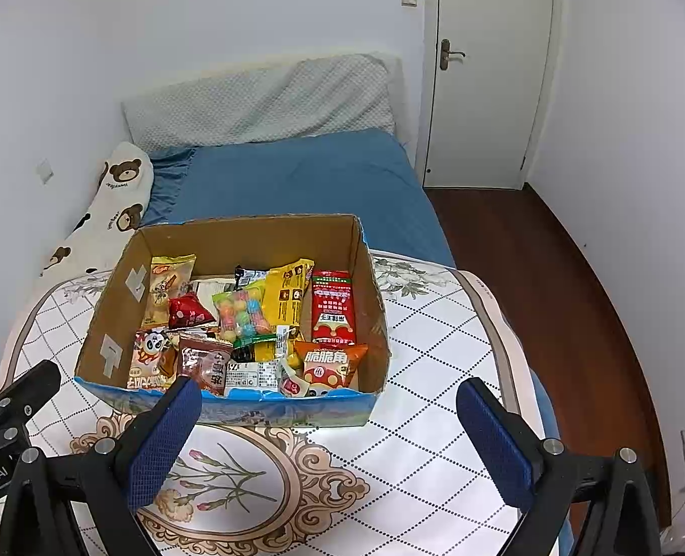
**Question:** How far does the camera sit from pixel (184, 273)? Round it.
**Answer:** Roughly 0.5 metres

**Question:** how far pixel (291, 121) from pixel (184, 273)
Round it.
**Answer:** Roughly 1.3 metres

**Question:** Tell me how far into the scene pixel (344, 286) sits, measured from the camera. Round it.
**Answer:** Roughly 0.5 metres

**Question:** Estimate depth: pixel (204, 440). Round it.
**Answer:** Roughly 0.3 metres

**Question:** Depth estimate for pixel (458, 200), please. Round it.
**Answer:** Roughly 2.0 metres

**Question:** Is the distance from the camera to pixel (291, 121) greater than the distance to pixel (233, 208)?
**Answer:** Yes

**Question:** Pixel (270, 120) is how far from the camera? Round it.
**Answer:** Roughly 1.5 metres

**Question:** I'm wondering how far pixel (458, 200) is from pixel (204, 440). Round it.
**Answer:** Roughly 2.1 metres

